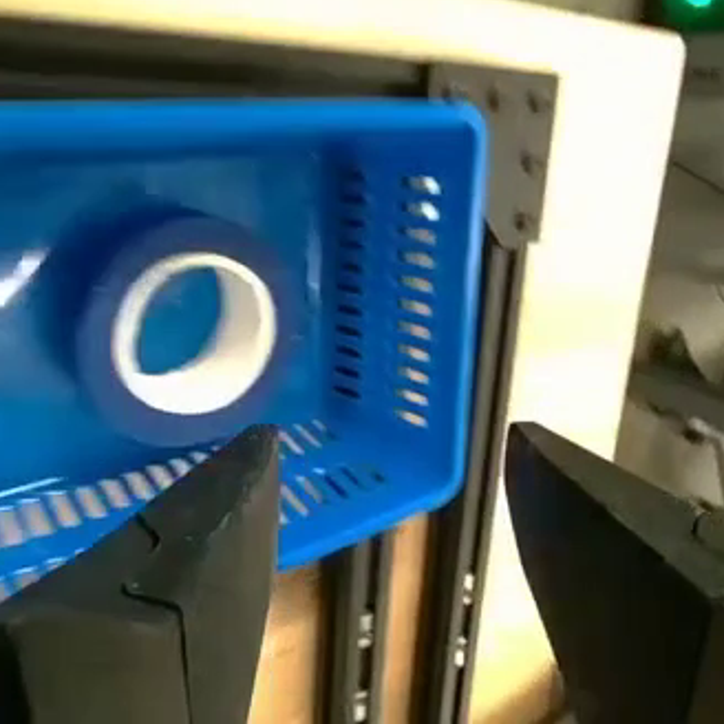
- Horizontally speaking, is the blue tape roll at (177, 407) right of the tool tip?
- No
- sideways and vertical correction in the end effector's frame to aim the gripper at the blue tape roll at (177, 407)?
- Left by 2.0 inches, down by 1.2 inches
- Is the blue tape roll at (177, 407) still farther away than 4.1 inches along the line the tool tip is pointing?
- No
